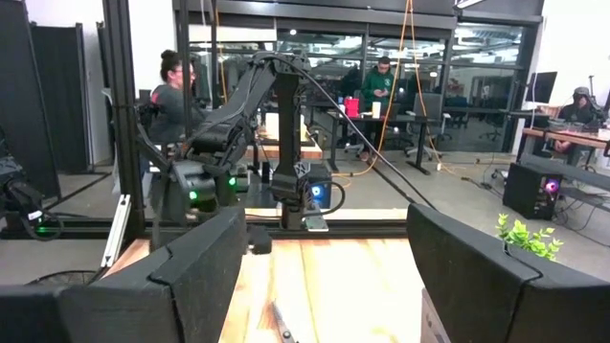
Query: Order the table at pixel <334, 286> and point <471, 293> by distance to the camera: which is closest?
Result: point <471, 293>
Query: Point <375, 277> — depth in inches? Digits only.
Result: 24.0
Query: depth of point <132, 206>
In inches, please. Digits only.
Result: 26.7
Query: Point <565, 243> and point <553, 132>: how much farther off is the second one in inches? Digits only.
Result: 23.8
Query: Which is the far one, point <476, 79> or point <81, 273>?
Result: point <476, 79>
